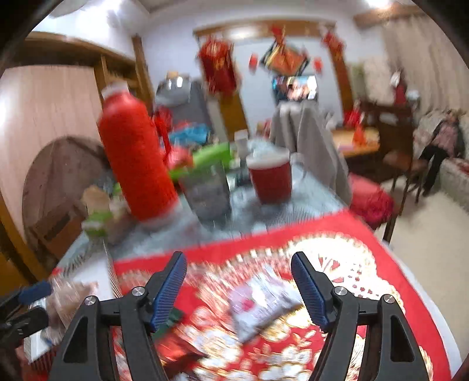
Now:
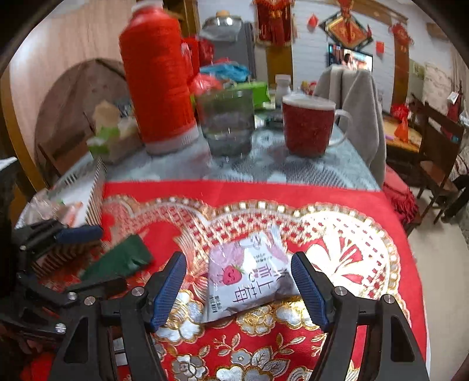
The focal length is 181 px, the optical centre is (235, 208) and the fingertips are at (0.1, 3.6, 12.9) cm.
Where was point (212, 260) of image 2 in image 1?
[229, 298]
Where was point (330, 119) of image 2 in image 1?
[288, 169]
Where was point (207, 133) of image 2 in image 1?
[192, 204]
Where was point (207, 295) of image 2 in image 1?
[234, 324]
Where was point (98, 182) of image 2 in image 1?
[110, 262]
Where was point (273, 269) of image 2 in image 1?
[275, 293]
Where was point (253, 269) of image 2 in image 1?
[261, 297]
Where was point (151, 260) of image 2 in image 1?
[182, 315]
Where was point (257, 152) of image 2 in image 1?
[237, 210]
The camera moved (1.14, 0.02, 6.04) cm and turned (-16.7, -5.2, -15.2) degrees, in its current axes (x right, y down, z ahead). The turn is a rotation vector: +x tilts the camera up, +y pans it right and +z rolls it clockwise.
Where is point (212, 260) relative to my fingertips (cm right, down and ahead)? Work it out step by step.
Match in image 1: (229, 298)
Lens distortion: too large to triangulate
Depth ~ 13.1 cm
Right of the camera ~ -1.8 cm
Down from the camera ~ 3.9 cm
From the fingertips = (right, down, depth) - fingertips = (-1.8, 3.9, 13.1) - (0.1, 3.6, 12.9) = (-1.9, 0.3, 0.2) cm
Between the fingers? yes
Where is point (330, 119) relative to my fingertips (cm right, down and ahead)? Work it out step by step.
Match in image 1: (288, 169)
Lens distortion: too large to triangulate
Depth ~ 22.2 cm
Right of the camera ~ 14.2 cm
Down from the camera ~ -13.4 cm
From the fingertips = (right, down, depth) - fingertips = (14.2, -13.4, 22.2) - (0.1, 3.6, 12.9) = (14.1, -17.0, 9.3) cm
Between the fingers? no
